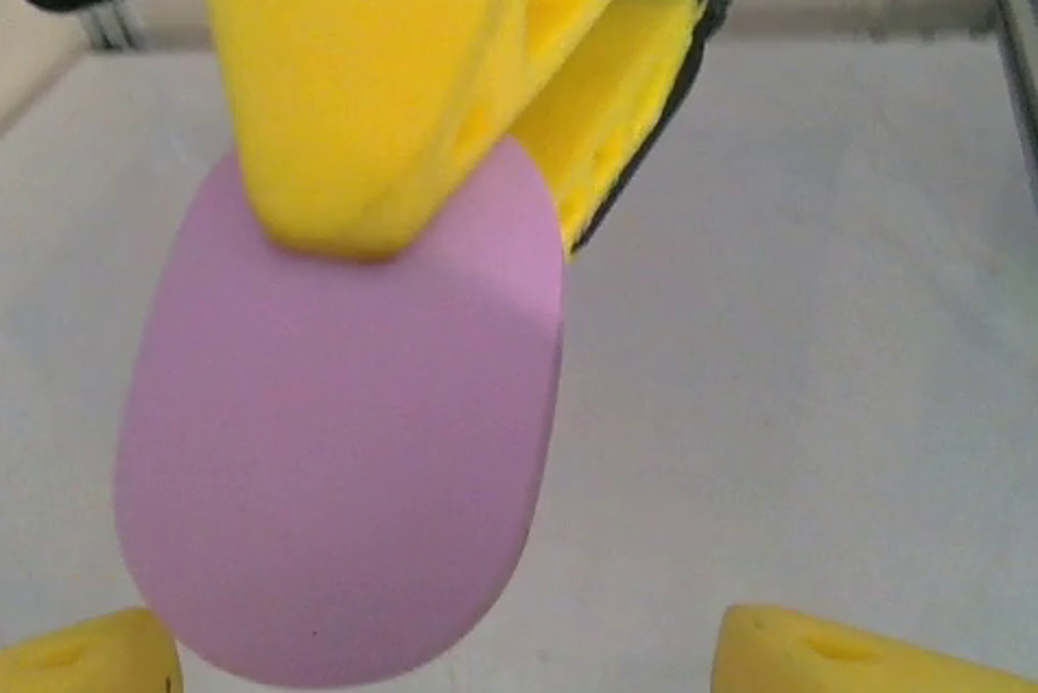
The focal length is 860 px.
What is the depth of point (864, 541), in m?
0.327
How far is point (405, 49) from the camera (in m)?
0.071
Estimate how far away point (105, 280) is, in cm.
52.8
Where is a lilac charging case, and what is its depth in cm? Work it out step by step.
Pixel: (344, 466)
Endpoints: (134, 375), (549, 434)
Size in pixels = sqrt((549 - 134)**2 + (434 - 375)**2) = 419 px
Actual size ~ 3.8 cm
Depth = focal length * actual size / size in pixels = 860 * 3.8 / 419 = 7.8 cm
